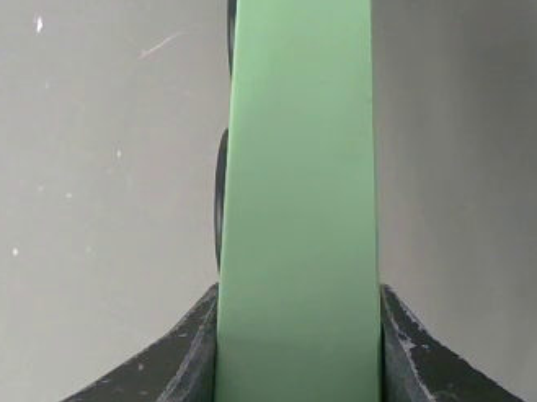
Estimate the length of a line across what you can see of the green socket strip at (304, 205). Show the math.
Real span: about 2.7 cm
Edges: (224, 205), (376, 205)
Apparent span = 376 - 224 = 152 px
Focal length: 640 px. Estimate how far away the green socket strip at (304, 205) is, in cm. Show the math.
Distance from the camera = focal length * real span / apparent span = 640 * 2.7 / 152 = 11.4 cm
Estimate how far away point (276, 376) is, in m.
0.106
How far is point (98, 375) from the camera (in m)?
0.281
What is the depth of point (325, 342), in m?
0.108
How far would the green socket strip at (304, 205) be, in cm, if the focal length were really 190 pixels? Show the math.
Distance from the camera = focal length * real span / apparent span = 190 * 2.7 / 152 = 3.4 cm
